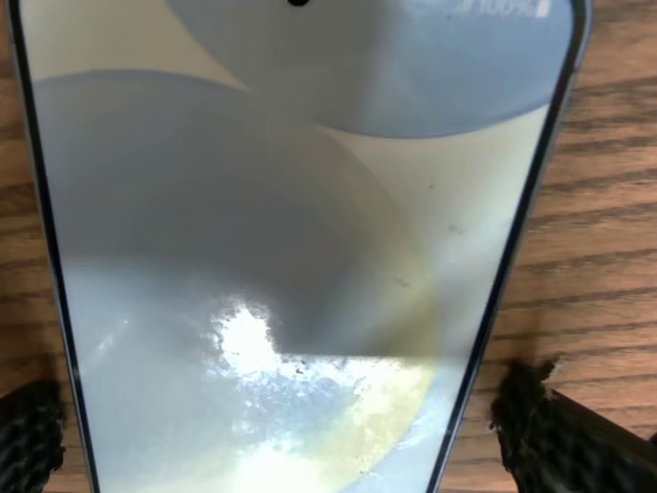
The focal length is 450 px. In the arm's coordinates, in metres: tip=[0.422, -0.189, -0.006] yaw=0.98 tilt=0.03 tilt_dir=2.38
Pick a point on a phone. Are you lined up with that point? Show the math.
Phone: pixel (288, 145)
Going straight down, the gripper lands at: (262, 404)
Offset right in the image ≈ 0.004 m
Offset up in the image ≈ 0.055 m
Image right, in the arm's axes = (cos(yaw), sin(yaw)) = (cos(0.98), sin(0.98)) = (0.557, 0.830)
Image up, in the arm's axes = (-sin(yaw), cos(yaw)) = (-0.830, 0.557)
Move = offset right · image right + offset up · image up = 0.004 · (0.557, 0.830) + 0.055 · (-0.830, 0.557) = (-0.043, 0.034) m
Target = tip + move = (0.422, -0.189) + (-0.043, 0.034) = (0.379, -0.155) m
Distance to move = √((-0.043)² + 0.034²) = 0.055 m
Lined up (within 0.02 m)? 0.055 ≥ 0.02, so no
